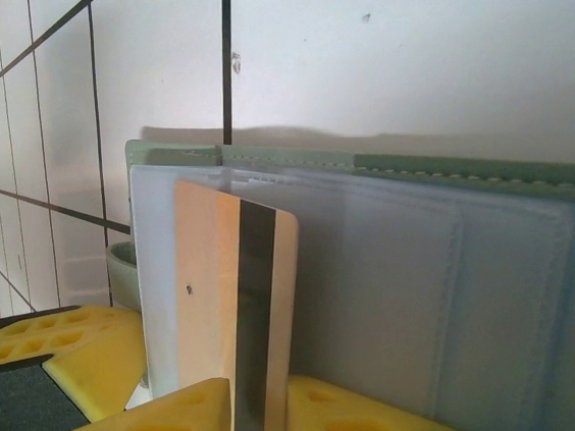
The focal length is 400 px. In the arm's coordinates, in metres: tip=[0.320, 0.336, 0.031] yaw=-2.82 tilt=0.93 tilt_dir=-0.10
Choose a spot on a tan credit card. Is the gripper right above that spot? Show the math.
Tan credit card: at (218, 285)
Going straight down, the gripper lands at: (257, 397)
Error right in the image: about -0.012 m
Error up in the image: about 0.025 m
Image right, in the arm's axes = (cos(yaw), sin(yaw)) = (cos(-2.82), sin(-2.82)) = (-0.949, -0.316)
Image up, in the arm's axes = (-sin(yaw), cos(yaw)) = (0.316, -0.949)
Move = error right * image right + error up * image up = -0.012 * (-0.949, -0.316) + 0.025 * (0.316, -0.949) = (0.019, -0.020) m
Goal = tip + move = (0.320, 0.336) + (0.019, -0.020) = (0.339, 0.316) m
Length of the move = sqrt(0.019^2 + (-0.020)^2) = 0.028 m
Lined up (within 0.02 m)? 0.028 >= 0.02, so no
